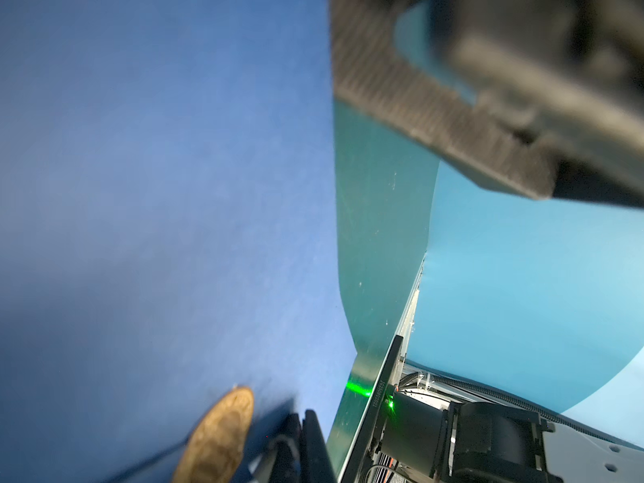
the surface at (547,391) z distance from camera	57.1cm.
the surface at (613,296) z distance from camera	43.5cm.
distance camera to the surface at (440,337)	61.8cm.
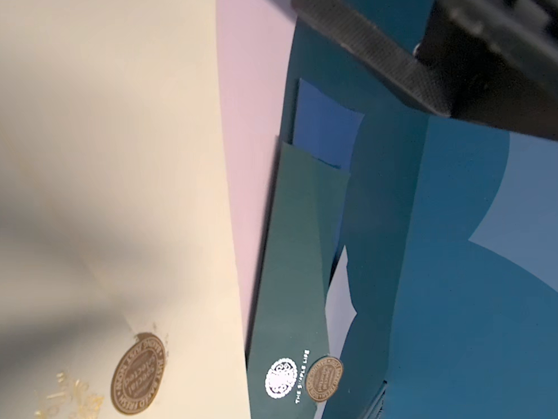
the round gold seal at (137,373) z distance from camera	11.5cm.
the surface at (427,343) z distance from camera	66.3cm.
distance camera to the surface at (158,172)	11.1cm.
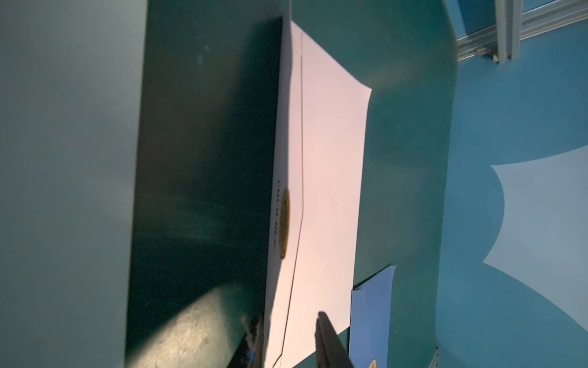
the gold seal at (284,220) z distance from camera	13.0cm.
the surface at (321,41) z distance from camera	14.6cm.
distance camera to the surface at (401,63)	24.7cm.
